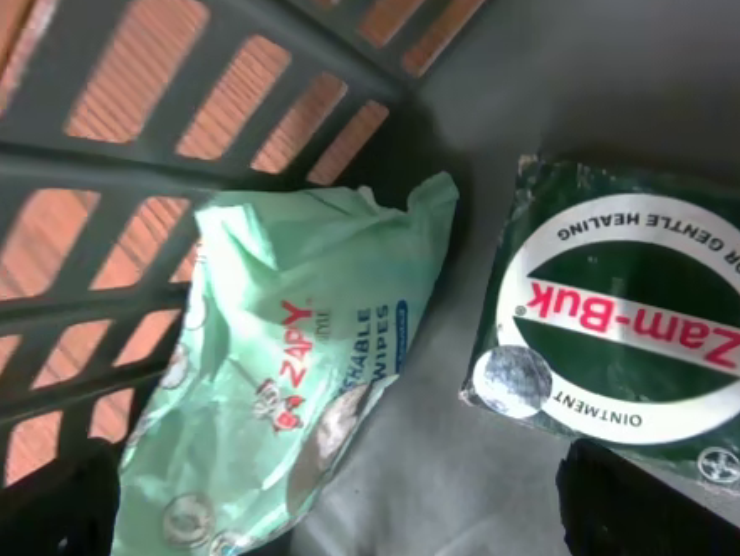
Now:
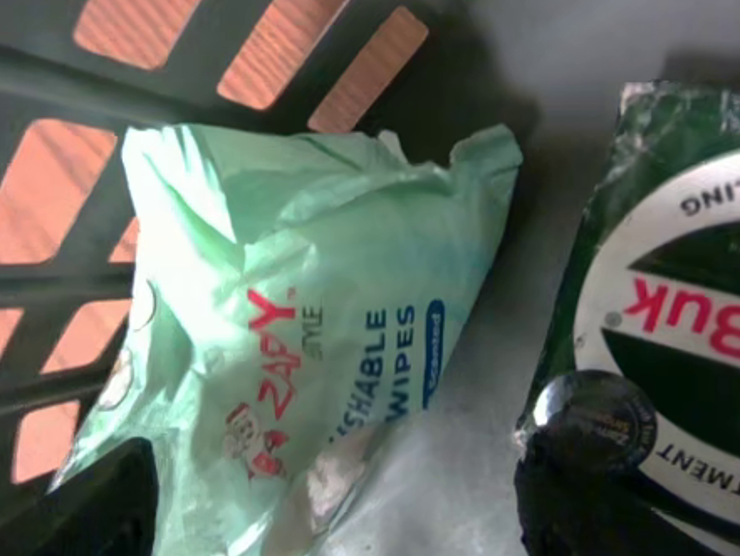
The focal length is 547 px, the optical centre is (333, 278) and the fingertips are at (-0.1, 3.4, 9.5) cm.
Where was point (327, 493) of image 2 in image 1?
[330, 441]
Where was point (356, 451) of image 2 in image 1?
[351, 407]
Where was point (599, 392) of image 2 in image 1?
[514, 359]
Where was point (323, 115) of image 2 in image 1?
[315, 170]
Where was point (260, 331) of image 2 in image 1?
[288, 327]
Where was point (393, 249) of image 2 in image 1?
[373, 267]
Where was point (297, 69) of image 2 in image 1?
[302, 146]
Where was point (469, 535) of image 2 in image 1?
[431, 473]
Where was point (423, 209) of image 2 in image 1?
[392, 239]
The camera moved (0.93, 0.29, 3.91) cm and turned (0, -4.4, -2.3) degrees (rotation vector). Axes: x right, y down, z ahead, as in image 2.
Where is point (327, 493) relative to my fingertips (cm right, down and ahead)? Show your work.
In image 1: (330, 441)
Lens distortion: small
Without the rotation = (330, 441) rotated by (0, 4.4, 2.3) degrees = (365, 442)
Shift in y = 442 − 493 = -51 px
Pixels from centre = 442 − 278 = 164 px
Depth = (focal length × move down − pixels from centre × move ahead) / shift = (547 × 0.29 − 164 × 3.91) / (-51) = (158.63 − 641.24) / (-51) = -482.61 / (-51) = 9.5 cm
Right of the camera = (x − centre x) × depth / focal length = (327 − 333) × 9.5 / 547 = -0.1 cm
Down from the camera = (y − centre y) × depth / focal length = (493 − 278) × 9.5 / 547 = 3.7 cm
From the fingertips = (right, down, depth) − fingertips = (-0.1, 3.7, 9.5) − (-0.1, 3.4, 9.5) = (0.0, 0.3, 0.0) cm
Between the fingers? yes
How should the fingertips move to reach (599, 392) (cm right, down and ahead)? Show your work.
In image 1: (514, 359)
Lens distortion: small
Without the rotation = (514, 359) rotated by (0, 4.4, 2.3) degrees = (558, 370)
Shift in x = 558 − 599 = -41 px
Pixels from centre = 558 − 333 = 225 px
Depth = (focal length × move right − pixels from centre × move ahead) / shift = (547 × 0.93 − 225 × 3.91) / (-41) = (508.71 − 879.75) / (-41) = -371.04 / (-41) = 9.0 cm
Right of the camera = (x − centre x) × depth / focal length = (599 − 333) × 9.0 / 547 = 4.4 cm
Down from the camera = (y − centre y) × depth / focal length = (392 − 278) × 9.0 / 547 = 1.9 cm
From the fingertips = (right, down, depth) − fingertips = (4.4, 1.9, 9.0) − (-0.1, 3.4, 9.5) = (4.5, -1.5, -0.5) cm
Between the fingers? maybe
